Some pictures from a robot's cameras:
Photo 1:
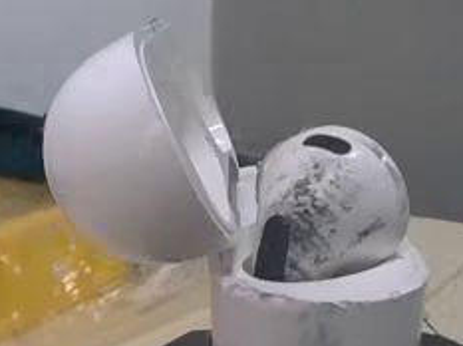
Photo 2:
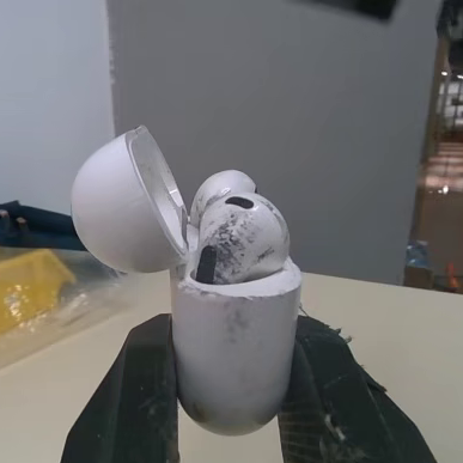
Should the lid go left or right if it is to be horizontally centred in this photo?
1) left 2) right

2

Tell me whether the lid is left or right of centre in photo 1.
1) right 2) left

2

